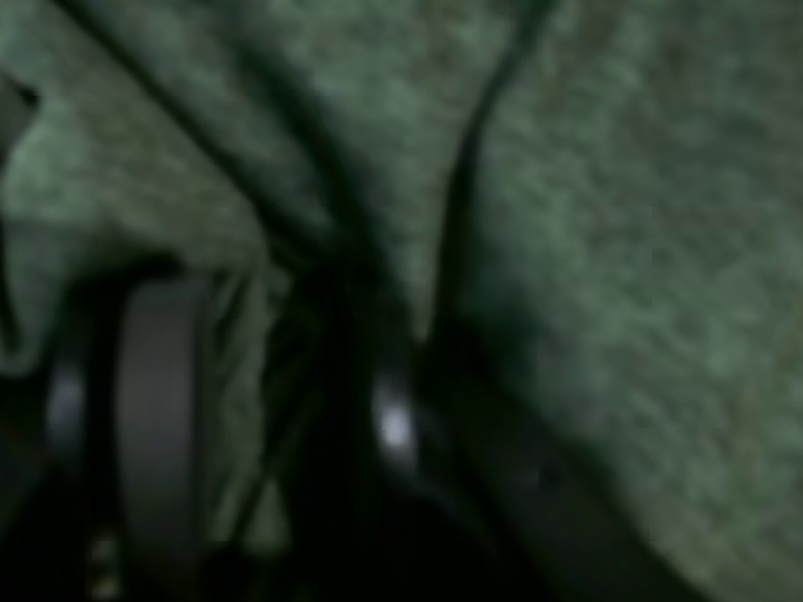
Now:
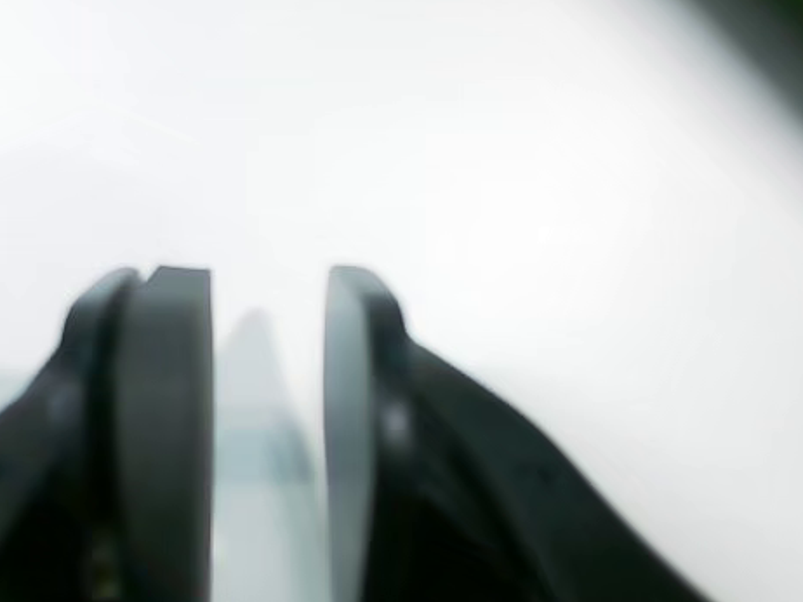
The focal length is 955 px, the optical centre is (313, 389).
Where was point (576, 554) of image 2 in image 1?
on the gripper
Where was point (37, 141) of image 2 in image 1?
out of view
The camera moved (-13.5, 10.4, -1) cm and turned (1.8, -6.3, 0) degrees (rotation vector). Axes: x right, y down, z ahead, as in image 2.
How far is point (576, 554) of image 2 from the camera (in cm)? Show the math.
In image 1: it moves with the camera, so can't triangulate
Depth ≈ 7.3 cm
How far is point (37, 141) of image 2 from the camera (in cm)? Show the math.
In image 1: out of view, so can't triangulate
Depth ≈ 15.2 cm
